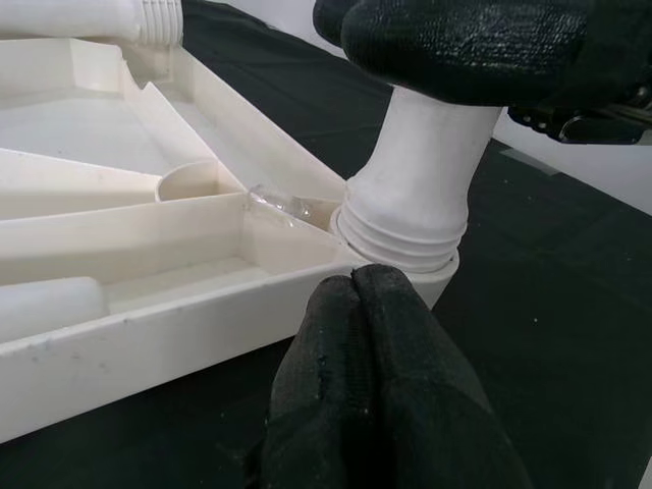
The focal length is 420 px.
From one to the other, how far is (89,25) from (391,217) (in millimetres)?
283

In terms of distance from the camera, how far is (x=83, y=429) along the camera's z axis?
0.454 feet

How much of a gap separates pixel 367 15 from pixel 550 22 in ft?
0.126

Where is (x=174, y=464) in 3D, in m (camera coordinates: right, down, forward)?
(-0.052, 0.072, 0.137)

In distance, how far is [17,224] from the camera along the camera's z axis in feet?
0.477

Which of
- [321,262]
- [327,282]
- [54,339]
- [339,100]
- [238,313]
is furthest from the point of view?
[339,100]

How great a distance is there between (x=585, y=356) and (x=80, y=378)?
0.234m

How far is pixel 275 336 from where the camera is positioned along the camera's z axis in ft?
0.554

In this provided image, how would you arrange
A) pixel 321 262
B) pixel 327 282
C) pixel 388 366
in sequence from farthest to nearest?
pixel 321 262 → pixel 327 282 → pixel 388 366

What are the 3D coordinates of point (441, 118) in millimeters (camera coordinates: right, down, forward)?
(38, -45, 146)

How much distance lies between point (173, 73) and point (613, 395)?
38.7 cm

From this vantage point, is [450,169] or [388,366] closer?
[388,366]

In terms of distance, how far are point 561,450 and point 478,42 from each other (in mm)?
168

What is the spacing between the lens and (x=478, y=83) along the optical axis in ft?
0.299

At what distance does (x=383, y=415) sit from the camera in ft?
0.197

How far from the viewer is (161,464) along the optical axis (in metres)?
0.136

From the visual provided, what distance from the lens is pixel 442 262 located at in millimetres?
175

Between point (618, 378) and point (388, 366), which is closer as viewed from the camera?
point (388, 366)

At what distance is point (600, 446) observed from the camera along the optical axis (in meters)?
0.180

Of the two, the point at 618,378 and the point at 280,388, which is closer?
the point at 280,388

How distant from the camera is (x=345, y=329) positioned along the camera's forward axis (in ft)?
0.232

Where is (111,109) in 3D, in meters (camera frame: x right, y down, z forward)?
(-0.170, -0.105, 0.315)

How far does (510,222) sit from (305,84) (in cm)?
30.5
